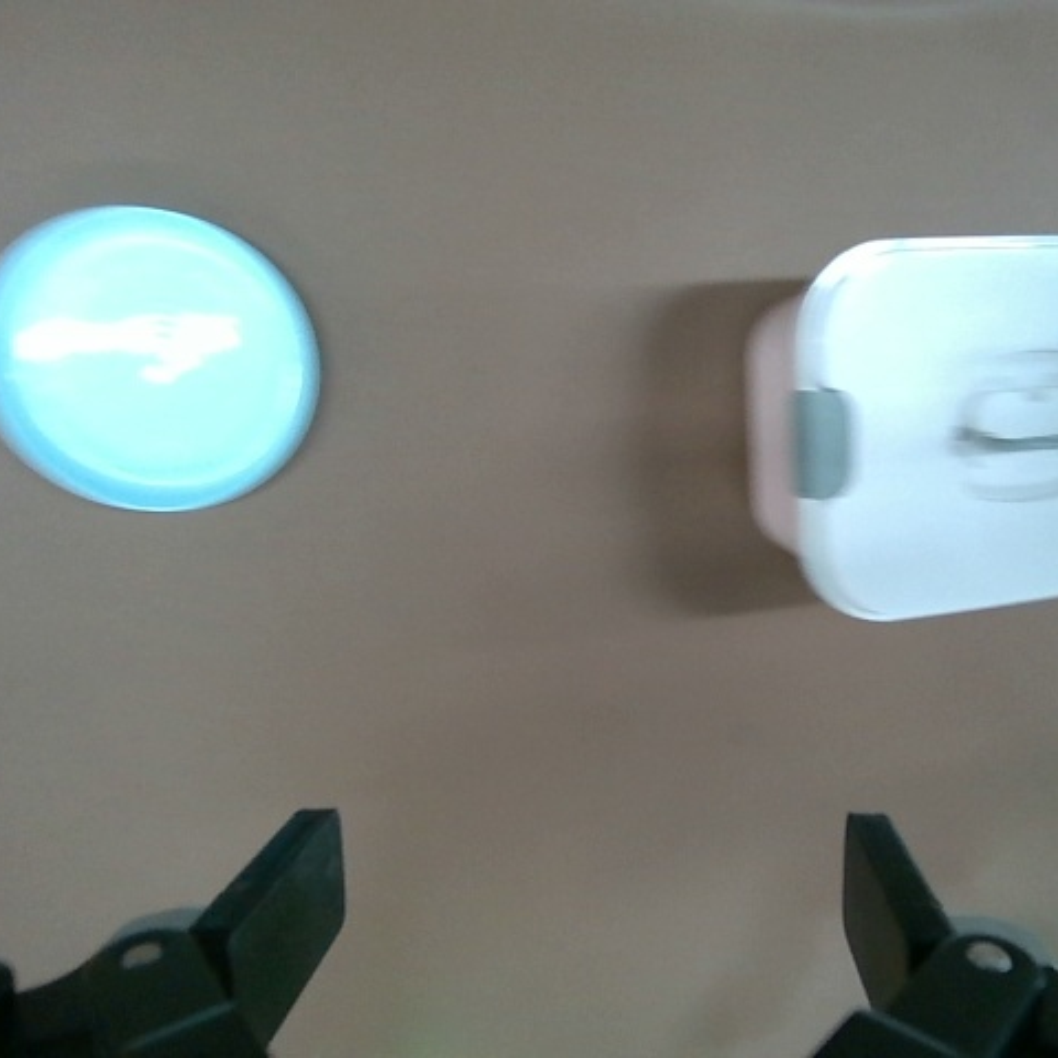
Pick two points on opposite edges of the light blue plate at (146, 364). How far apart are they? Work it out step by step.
True size ≈ 18.6 cm
Edges: (144, 208), (144, 510)
Apparent size = 510 - 208 = 302 px
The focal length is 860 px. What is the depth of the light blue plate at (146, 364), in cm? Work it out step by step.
Depth = focal length · true size / apparent size = 860 · 18.6 / 302 = 53.0 cm
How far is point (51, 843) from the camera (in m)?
0.576
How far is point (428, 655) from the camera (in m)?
0.627
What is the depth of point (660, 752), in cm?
69.4
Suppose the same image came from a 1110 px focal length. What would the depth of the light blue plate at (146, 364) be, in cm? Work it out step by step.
Depth = focal length · true size / apparent size = 1110 · 18.6 / 302 = 68.4 cm
